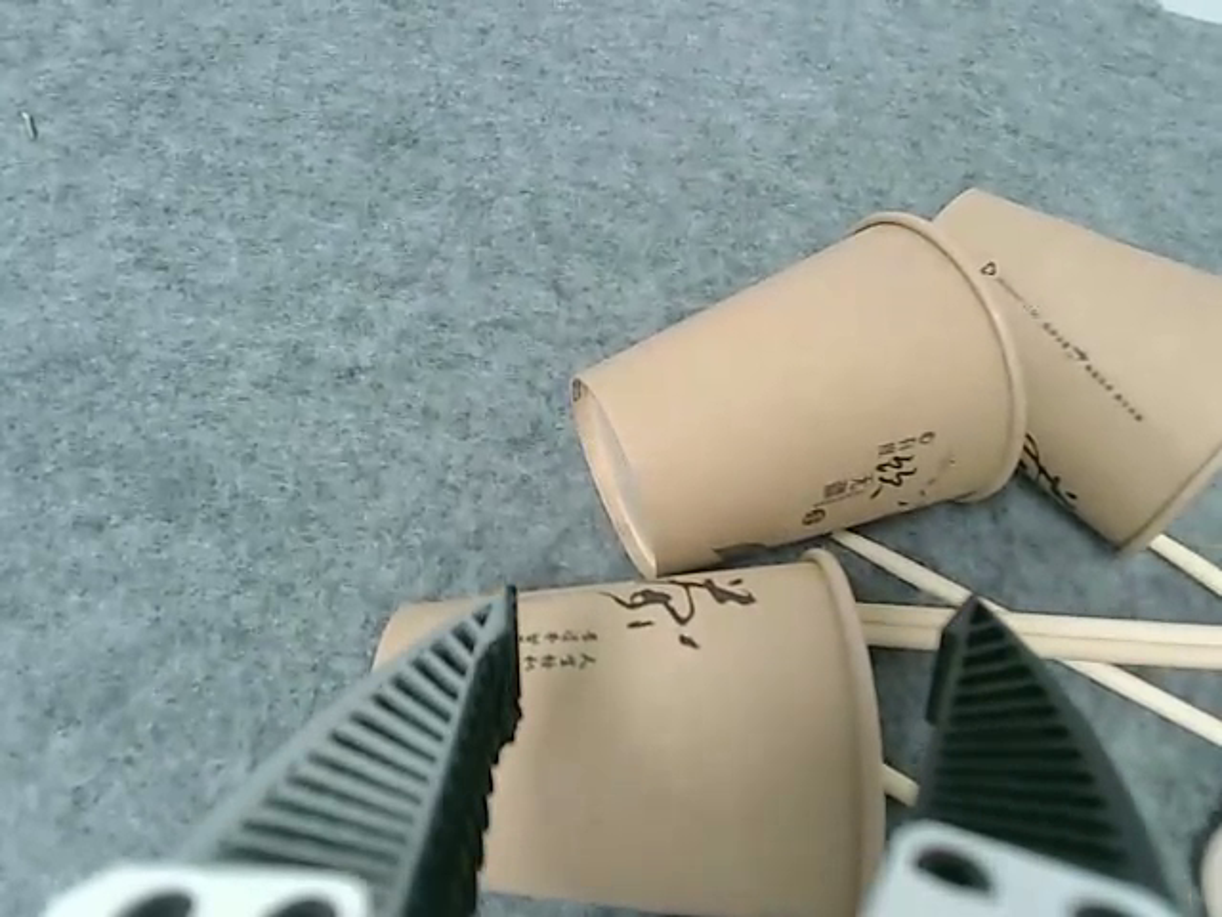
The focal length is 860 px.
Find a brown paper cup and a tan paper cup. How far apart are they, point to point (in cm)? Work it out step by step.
Brown paper cup: at (690, 768), depth: about 13.6 cm
Tan paper cup: at (846, 392), depth: about 17.7 cm
Offset across the image: about 7.2 cm
Depth offset = 17.7 - 13.6 = 4.1 cm
Straight-line distance = sqrt(offset across the image^2 + depth offset^2) = sqrt(7.2^2 + 4.1^2) = 8.3 cm
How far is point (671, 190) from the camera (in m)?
0.279
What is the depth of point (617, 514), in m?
0.212
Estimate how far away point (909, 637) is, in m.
0.208
